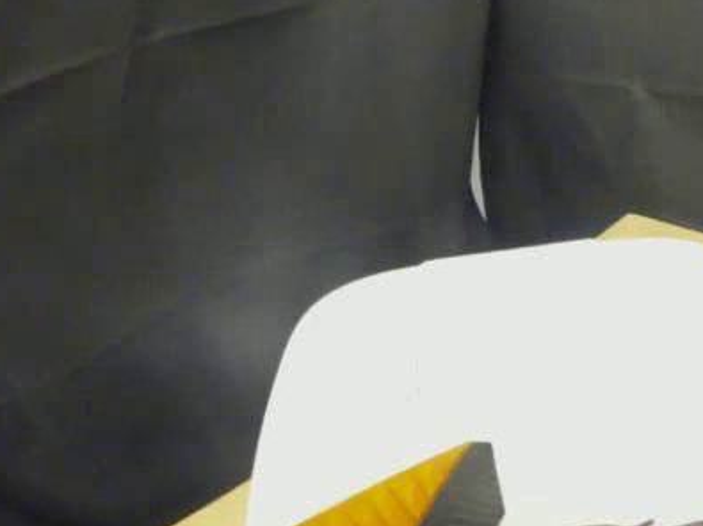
camera proximity the surface at (180,71) vs the surface at (456,494):
The surface at (456,494).
the surface at (136,175) distance from viewpoint:
74.6cm.
dist the surface at (212,326) to the surface at (136,175):
28.0cm.
the surface at (180,176) z-depth:
77.3cm.
